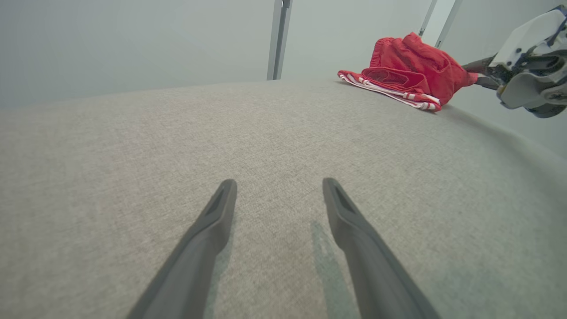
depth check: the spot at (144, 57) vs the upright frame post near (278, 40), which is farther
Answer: The upright frame post near (278, 40).
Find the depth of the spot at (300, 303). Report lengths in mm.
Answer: 89 millimeters.
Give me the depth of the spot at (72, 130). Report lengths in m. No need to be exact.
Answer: 0.16 meters.
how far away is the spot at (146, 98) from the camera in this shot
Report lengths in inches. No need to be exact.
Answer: 9 inches.
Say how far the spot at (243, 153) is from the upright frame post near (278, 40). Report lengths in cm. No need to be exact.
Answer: 65 centimeters.
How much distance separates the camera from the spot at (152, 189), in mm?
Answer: 122 millimeters.
